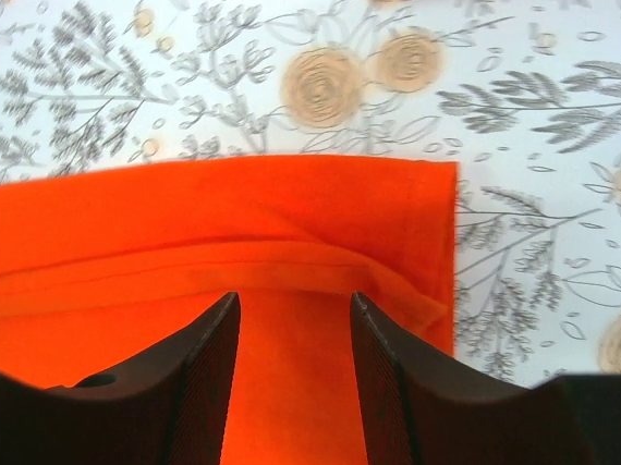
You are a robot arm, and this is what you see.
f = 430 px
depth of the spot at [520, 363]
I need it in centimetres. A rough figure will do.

18 centimetres

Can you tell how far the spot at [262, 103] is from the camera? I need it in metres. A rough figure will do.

0.21 metres

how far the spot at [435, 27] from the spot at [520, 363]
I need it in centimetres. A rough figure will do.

15 centimetres

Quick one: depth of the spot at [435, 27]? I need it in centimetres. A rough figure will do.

19 centimetres

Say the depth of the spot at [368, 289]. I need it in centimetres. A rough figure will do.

18 centimetres

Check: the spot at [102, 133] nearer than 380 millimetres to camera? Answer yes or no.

yes

